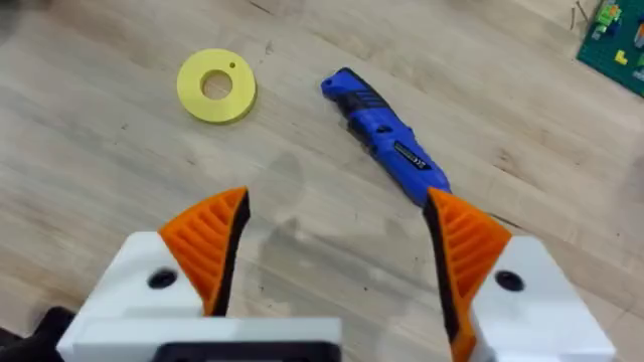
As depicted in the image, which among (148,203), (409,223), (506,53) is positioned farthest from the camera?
(506,53)

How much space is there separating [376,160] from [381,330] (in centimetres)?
20.3

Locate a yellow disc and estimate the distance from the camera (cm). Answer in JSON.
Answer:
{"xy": [217, 85], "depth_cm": 44.3}

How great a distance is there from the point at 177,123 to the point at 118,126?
66 mm

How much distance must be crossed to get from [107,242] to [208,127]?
17.1 centimetres

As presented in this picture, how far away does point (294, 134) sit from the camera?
45.0 centimetres

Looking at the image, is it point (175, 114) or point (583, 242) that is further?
point (583, 242)

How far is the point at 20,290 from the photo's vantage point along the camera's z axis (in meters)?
0.391

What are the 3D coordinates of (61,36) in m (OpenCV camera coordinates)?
(-0.310, -0.163, 0.430)

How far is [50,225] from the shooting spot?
403 mm

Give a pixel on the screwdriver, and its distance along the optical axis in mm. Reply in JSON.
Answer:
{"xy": [385, 136], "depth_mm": 421}

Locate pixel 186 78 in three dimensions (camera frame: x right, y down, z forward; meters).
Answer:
(-0.162, -0.113, 0.427)

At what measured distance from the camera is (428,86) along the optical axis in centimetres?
48.0

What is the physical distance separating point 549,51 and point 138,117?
0.546 meters

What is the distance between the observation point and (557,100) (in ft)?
1.645

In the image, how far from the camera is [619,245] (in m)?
0.485

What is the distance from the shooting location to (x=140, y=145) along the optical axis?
42.6 centimetres

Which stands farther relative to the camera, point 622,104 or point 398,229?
point 622,104

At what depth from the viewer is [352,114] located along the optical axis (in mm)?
430
